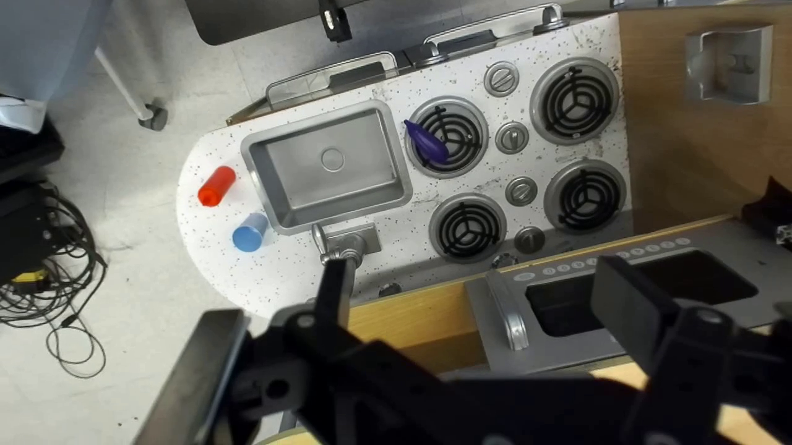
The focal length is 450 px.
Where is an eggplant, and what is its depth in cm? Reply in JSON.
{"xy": [427, 144], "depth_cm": 71.4}
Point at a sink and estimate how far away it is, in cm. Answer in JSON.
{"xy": [371, 173], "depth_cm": 80.4}
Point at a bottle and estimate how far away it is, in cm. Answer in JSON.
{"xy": [216, 185], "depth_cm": 67.8}
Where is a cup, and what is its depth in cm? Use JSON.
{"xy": [249, 233], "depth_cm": 70.6}
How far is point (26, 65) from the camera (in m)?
0.79
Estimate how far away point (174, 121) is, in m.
1.27
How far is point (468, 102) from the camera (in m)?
0.71
